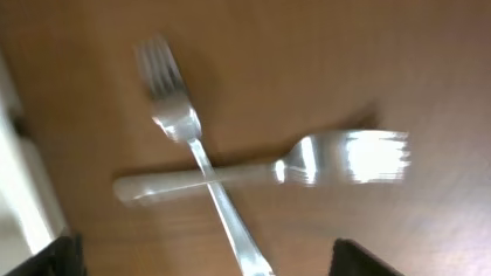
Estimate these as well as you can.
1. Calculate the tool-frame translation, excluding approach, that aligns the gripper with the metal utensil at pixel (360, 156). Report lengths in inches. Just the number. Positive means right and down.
[3.9, 1.9]
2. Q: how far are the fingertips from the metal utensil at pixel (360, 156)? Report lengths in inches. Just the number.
6.8
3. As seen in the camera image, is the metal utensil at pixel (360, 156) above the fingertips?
yes
